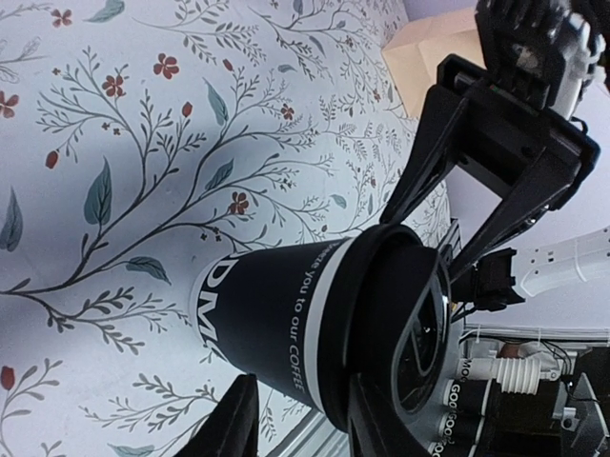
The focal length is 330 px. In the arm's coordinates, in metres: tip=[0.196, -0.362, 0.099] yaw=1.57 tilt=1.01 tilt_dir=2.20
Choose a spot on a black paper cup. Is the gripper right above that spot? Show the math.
Black paper cup: pixel (272, 308)
Going straight down, the gripper lands at: (303, 388)
Offset right in the image ≈ 0.009 m, after correcting for the viewing angle (in raw pixels, the point is left of the landing spot)
Offset up in the image ≈ 0.022 m
Image right, in the arm's axes = (cos(yaw), sin(yaw)) = (cos(1.57), sin(1.57)) = (0.001, 1.000)
Image up, in the arm's axes = (-sin(yaw), cos(yaw)) = (-1.000, 0.001)
Move = offset right · image right + offset up · image up = 0.009 · (0.001, 1.000) + 0.022 · (-1.000, 0.001) = (-0.022, 0.009) m
New position = tip + move = (0.196, -0.362) + (-0.022, 0.009) = (0.174, -0.353) m
Distance to move = √((-0.022)² + 0.009²) = 0.024 m
Lined up (within 0.02 m)? 0.024 ≥ 0.02, so no
